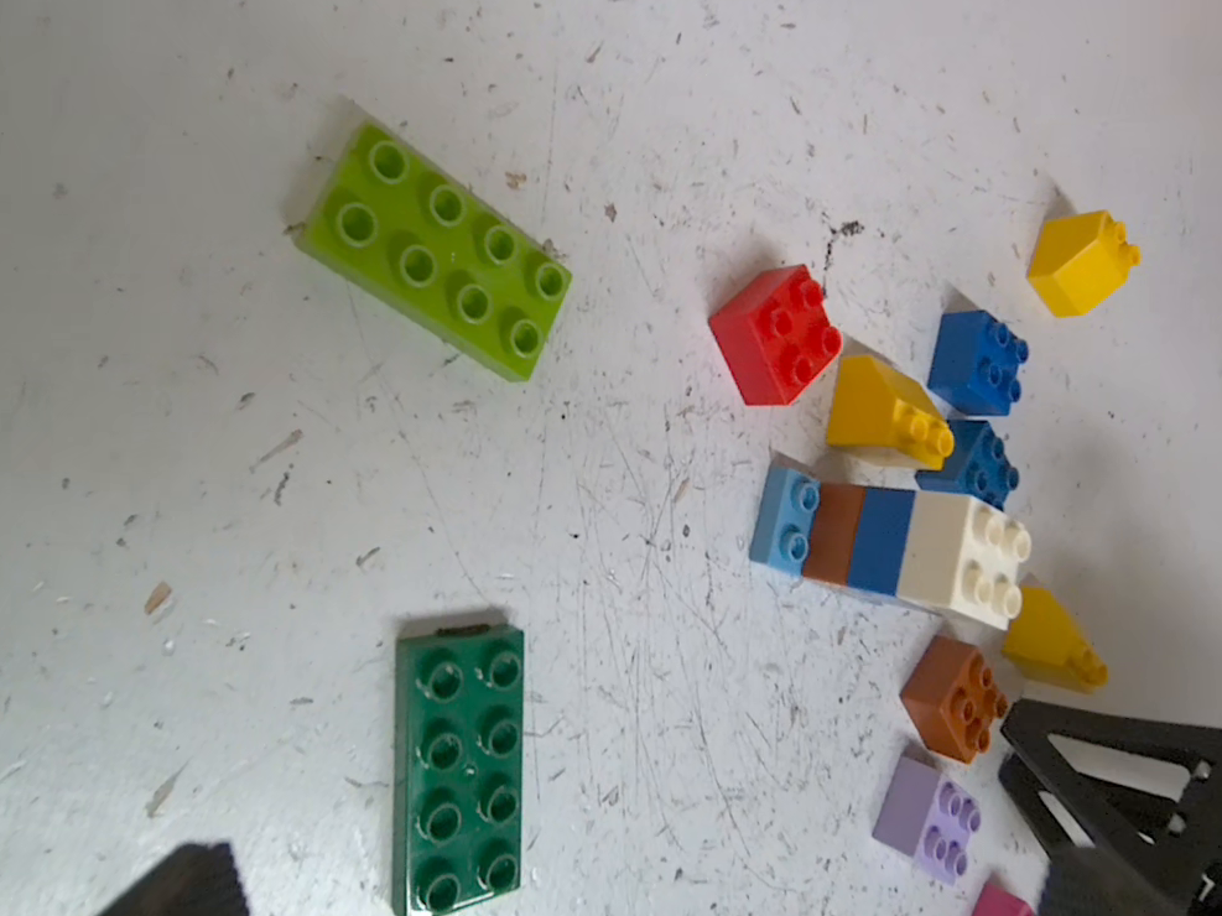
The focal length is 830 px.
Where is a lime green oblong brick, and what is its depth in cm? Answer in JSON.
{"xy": [401, 228], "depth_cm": 19.6}
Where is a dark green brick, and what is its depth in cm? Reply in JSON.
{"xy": [459, 672], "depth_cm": 20.2}
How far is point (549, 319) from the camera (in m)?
0.220
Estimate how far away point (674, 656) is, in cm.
25.9
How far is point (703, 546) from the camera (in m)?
0.266
